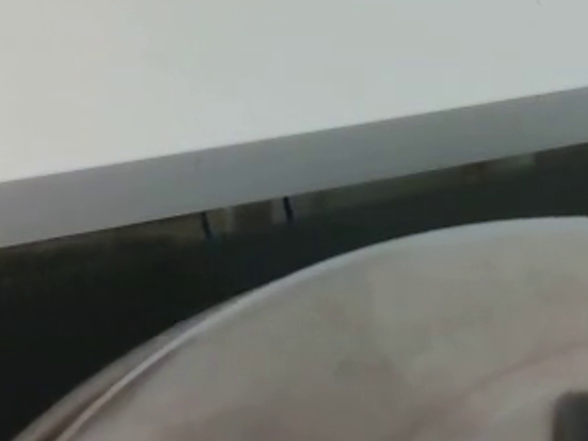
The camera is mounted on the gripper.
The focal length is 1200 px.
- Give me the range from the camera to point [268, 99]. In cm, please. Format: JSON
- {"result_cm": 45.0}
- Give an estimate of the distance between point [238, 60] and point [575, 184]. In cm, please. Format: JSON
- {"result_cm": 14.1}
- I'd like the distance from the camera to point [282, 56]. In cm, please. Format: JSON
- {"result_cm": 47.6}
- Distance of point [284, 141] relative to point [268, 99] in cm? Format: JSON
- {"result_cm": 2.7}
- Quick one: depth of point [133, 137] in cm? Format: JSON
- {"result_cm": 42.6}
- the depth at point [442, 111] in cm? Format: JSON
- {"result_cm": 44.5}
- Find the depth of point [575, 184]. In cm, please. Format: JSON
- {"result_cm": 42.4}
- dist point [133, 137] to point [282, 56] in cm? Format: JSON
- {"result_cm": 8.0}
